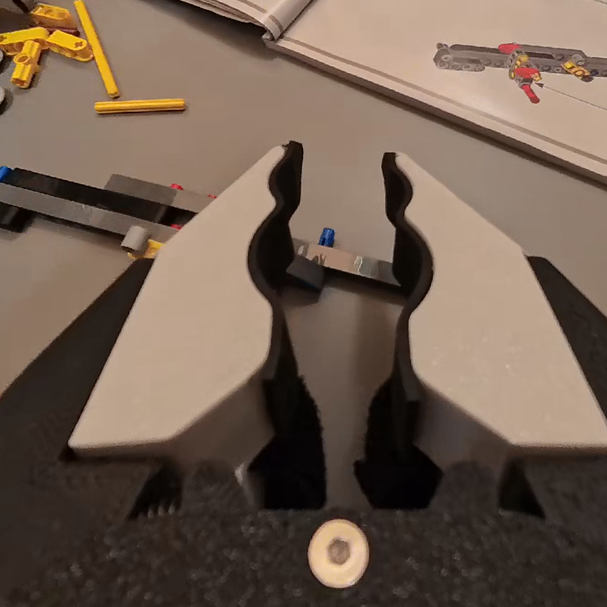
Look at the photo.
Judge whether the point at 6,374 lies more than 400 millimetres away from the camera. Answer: No.
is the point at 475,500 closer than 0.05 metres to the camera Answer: No.
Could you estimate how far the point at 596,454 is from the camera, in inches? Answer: Close to 2.5 inches.
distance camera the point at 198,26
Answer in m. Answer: It's 0.230 metres away.
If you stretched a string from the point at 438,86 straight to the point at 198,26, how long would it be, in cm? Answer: It's about 12.3 centimetres.
